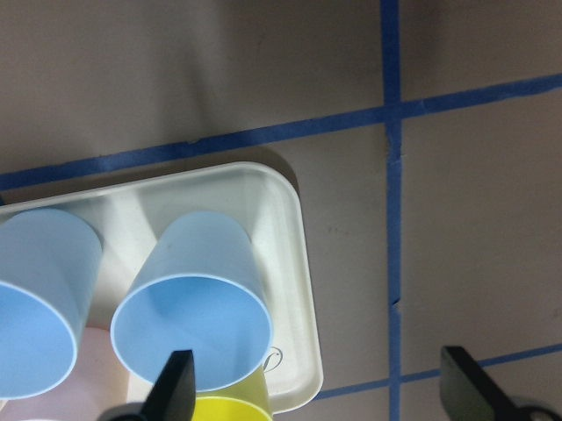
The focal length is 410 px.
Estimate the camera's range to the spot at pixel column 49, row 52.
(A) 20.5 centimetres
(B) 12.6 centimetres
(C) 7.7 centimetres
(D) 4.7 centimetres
(A) 20.5 centimetres
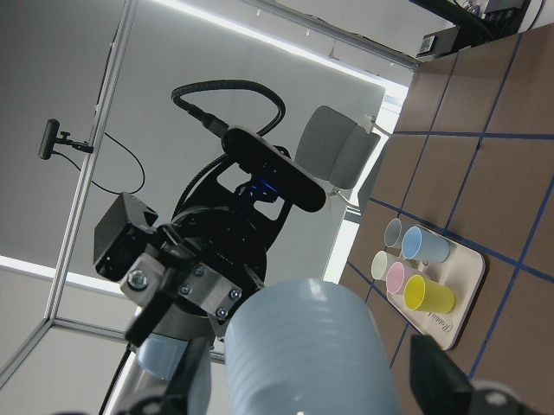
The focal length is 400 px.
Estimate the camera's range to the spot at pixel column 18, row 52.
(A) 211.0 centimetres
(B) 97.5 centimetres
(A) 211.0 centimetres
